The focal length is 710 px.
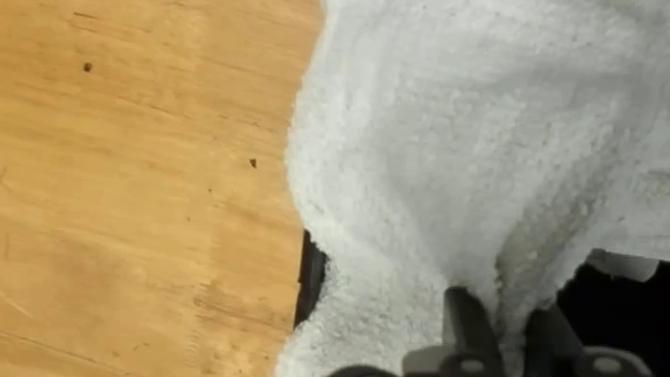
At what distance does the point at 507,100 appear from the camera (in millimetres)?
156

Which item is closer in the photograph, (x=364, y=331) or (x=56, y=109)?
(x=364, y=331)

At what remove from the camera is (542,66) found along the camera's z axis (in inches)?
6.20

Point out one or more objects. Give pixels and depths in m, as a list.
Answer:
- white towel (523, 100): 0.155 m

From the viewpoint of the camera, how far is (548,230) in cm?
15.3

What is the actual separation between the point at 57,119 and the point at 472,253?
0.914 feet

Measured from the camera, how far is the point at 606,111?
0.151 meters

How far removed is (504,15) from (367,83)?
1.38 inches

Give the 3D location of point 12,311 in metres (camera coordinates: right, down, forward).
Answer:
(-0.184, 0.071, 0.413)

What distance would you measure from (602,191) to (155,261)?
279 millimetres

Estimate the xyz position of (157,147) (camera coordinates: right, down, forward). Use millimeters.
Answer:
(-89, -20, 363)

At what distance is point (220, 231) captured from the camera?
1.209 feet

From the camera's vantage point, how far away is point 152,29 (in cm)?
34.7

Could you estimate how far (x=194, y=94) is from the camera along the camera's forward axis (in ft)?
1.151

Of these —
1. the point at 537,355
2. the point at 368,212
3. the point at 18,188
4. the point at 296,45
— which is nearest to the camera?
the point at 537,355

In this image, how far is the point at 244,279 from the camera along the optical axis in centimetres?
37.3

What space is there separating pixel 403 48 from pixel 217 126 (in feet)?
0.649

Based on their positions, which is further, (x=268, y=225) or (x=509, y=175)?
(x=268, y=225)
